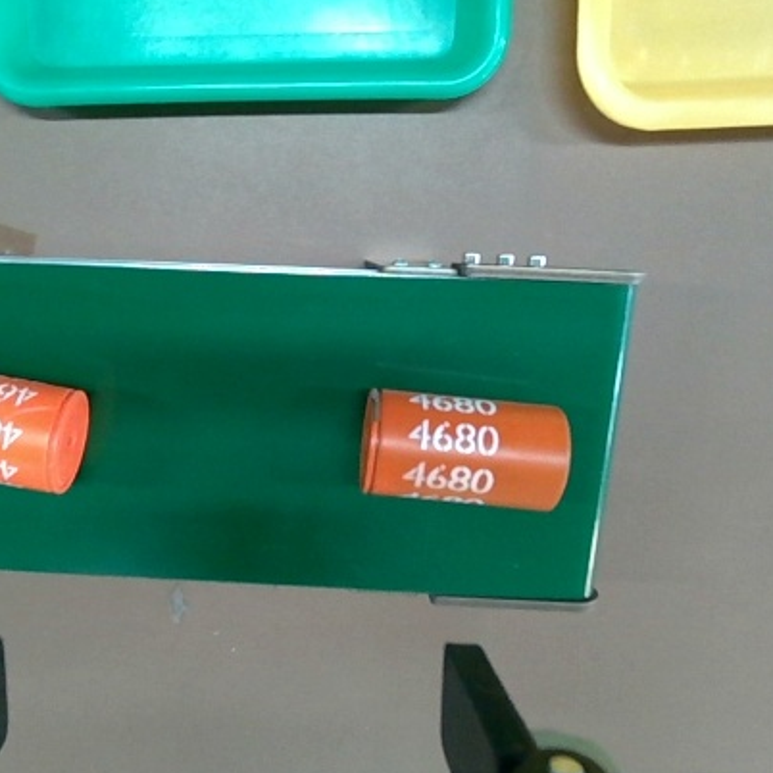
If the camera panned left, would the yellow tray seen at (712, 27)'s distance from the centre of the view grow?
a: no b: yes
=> b
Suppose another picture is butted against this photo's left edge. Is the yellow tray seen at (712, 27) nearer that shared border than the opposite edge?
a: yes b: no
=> b
